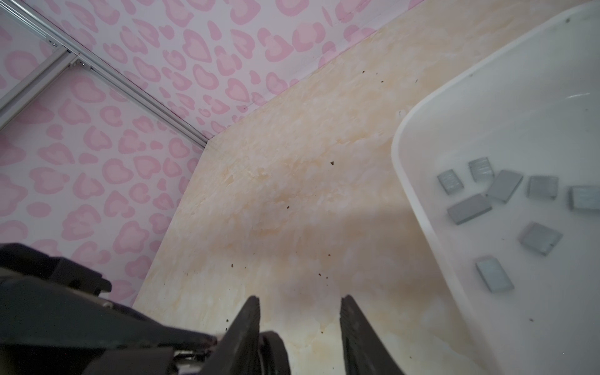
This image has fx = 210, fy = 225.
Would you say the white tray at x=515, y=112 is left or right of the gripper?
Right.
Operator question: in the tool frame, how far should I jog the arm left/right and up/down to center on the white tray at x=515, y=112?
18.4 cm to the right; 6.1 cm up.
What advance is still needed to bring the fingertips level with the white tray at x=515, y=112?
11.9 cm.
